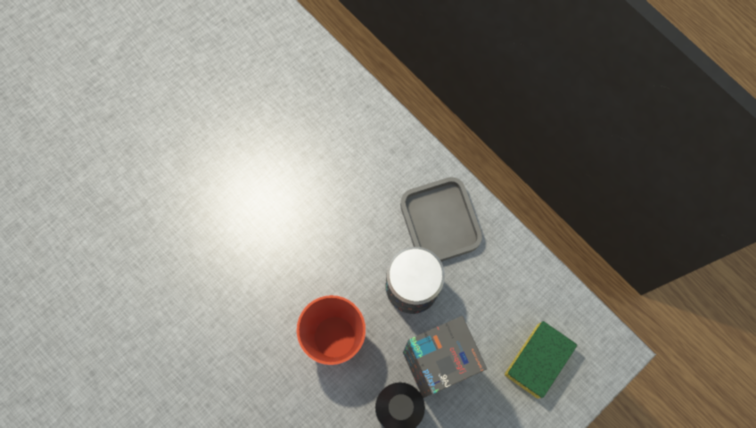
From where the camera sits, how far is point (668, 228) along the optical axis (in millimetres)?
1582

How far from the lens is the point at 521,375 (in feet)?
3.815

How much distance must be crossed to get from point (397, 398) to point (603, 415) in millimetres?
968

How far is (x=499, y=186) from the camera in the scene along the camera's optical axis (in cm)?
200.8

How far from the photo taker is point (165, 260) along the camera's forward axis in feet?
4.045

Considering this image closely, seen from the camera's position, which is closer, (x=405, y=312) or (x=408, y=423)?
(x=408, y=423)

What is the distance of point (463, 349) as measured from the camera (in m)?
1.004

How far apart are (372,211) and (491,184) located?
80.7 cm

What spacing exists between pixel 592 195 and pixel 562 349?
0.642m

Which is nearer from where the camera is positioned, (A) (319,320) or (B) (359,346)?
(B) (359,346)

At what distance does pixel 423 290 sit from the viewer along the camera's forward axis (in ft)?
3.656

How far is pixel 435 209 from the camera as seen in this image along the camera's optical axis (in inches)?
49.15

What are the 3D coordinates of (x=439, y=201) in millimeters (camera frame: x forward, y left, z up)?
(1251, -86, 17)

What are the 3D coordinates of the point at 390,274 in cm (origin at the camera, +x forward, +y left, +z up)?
(111.9, -1.6, -7.6)

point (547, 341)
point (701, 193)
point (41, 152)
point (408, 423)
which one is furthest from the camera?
point (701, 193)

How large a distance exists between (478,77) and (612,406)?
2.497ft

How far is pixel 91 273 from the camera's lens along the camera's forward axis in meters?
1.229

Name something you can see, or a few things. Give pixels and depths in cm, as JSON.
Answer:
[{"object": "box", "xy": [443, 357], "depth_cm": 100.2}, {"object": "cup", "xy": [331, 330], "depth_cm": 120.8}]
